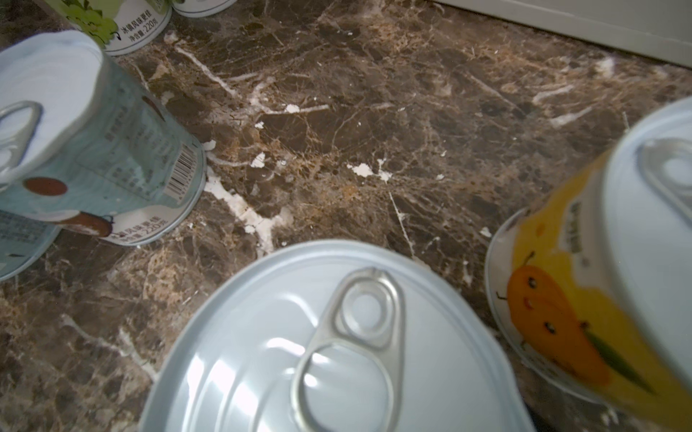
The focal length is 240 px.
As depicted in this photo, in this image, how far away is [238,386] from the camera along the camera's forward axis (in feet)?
0.29

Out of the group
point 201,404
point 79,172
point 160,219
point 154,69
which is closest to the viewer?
point 201,404

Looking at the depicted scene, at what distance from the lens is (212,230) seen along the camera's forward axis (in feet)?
0.44

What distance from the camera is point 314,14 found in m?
0.18

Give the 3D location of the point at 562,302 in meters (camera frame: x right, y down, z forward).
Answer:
(0.056, 0.022, 0.062)

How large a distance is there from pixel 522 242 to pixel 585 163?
0.253 feet

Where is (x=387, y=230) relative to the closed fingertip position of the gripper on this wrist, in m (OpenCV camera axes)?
(0.022, -0.042, 0.026)

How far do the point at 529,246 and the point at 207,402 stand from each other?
108 mm

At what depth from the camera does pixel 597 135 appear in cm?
12.3

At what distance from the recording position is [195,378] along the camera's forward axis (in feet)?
0.30

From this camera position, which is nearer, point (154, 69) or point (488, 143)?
point (488, 143)

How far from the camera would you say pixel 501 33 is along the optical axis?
15.4 centimetres

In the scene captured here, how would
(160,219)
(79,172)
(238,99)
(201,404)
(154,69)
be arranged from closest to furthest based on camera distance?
(201,404) < (79,172) < (160,219) < (238,99) < (154,69)

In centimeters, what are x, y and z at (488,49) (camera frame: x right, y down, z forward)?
(8.9, -9.5, 15.1)

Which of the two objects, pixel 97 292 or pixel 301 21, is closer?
pixel 97 292

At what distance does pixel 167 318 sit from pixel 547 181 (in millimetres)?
198

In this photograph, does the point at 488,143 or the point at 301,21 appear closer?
the point at 488,143

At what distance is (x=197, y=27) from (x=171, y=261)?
18.3 cm

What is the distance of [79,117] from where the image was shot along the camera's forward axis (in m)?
0.09

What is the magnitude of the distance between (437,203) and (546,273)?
5.9cm

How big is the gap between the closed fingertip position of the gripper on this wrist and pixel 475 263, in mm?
68

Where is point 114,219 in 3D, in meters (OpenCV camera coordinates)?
(-0.109, 0.003, 0.114)

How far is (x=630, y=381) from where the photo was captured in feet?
0.17

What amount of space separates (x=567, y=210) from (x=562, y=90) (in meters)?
0.11

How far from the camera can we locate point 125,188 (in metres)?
0.11

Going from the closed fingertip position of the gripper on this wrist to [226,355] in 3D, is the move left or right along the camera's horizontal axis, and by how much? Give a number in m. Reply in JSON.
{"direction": "left", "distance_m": 0.045}

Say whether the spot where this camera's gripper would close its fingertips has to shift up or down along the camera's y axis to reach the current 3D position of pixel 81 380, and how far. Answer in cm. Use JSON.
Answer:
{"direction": "down", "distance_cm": 2.5}
